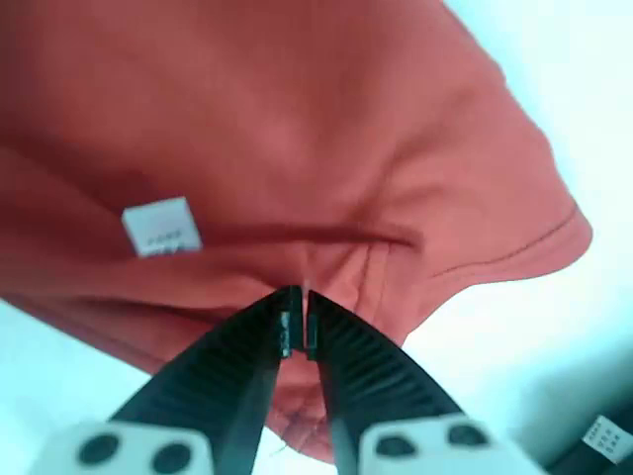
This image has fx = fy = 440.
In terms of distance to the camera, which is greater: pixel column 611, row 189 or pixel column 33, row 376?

pixel column 33, row 376

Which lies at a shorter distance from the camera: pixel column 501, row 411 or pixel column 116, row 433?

pixel column 116, row 433

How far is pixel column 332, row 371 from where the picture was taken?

10.0 cm

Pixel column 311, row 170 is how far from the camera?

13.6 cm

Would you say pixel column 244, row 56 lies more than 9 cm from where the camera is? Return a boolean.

true

